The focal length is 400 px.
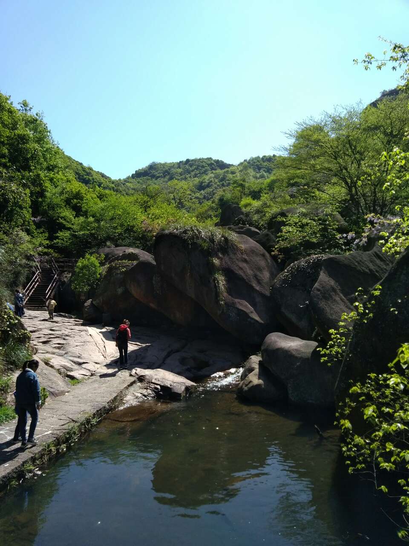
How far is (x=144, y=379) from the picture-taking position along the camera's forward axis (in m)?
12.6

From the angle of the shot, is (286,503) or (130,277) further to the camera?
(130,277)

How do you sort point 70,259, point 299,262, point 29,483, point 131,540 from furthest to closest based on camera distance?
point 70,259 → point 299,262 → point 29,483 → point 131,540

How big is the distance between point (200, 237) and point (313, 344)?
712 cm

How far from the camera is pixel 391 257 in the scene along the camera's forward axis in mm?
11102

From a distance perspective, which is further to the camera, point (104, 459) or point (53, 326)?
point (53, 326)

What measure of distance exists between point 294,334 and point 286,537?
878cm

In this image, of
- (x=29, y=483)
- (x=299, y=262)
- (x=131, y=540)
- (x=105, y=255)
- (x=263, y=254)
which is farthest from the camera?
(x=105, y=255)

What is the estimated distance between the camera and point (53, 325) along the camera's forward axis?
18062 millimetres

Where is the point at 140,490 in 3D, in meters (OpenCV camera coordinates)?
(-1.05, 3.60, 6.57)

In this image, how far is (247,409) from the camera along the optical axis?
1058 cm

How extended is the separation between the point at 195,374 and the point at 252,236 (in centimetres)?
884

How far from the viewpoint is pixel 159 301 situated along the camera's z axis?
60.4 ft

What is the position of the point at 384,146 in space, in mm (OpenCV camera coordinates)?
(7343, -5153, 16219)

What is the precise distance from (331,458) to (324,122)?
1471 centimetres

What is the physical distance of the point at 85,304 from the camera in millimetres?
20766

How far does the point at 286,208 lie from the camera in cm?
2009

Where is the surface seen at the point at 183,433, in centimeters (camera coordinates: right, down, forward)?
(-48, 365, 905)

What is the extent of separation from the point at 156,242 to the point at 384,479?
12.8 meters

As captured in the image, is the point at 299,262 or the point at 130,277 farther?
the point at 130,277

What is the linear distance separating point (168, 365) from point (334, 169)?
10708 millimetres

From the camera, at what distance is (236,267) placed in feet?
54.0

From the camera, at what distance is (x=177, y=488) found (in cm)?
662
